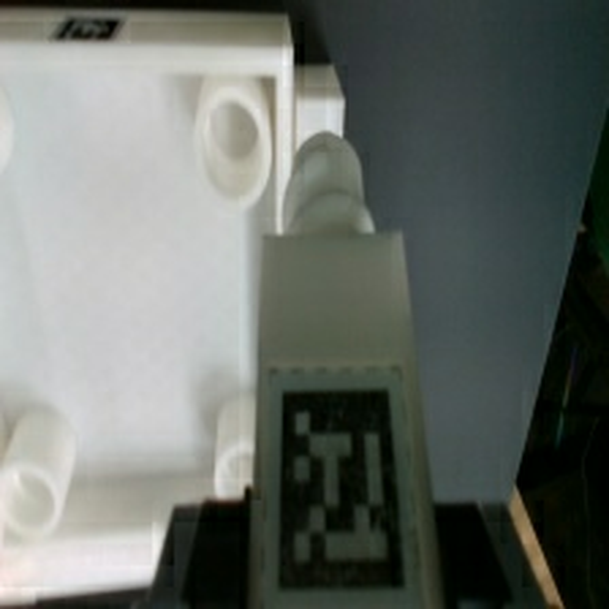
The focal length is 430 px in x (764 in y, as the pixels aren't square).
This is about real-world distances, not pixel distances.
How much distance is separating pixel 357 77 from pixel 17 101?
0.153 m

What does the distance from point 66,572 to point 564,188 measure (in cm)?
31.0

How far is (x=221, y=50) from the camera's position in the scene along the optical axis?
0.171 m

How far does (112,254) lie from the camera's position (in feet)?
0.719

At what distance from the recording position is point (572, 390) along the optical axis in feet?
3.750

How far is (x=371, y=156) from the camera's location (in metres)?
0.223

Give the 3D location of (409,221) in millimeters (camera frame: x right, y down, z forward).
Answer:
(56, -24, 238)

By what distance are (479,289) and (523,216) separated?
0.108 feet

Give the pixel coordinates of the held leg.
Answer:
(338, 354)

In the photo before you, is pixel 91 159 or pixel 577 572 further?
pixel 577 572

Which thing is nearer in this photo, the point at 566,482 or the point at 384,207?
the point at 384,207

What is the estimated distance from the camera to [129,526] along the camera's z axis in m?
0.246

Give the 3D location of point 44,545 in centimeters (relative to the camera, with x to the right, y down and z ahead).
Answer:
(-14.8, 7.8, 24.2)

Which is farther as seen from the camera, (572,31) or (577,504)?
(577,504)

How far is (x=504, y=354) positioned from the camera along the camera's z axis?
0.910ft

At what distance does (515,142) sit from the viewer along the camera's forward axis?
23.1 cm

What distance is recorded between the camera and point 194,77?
0.197 metres

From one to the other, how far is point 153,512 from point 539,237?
24.3 cm
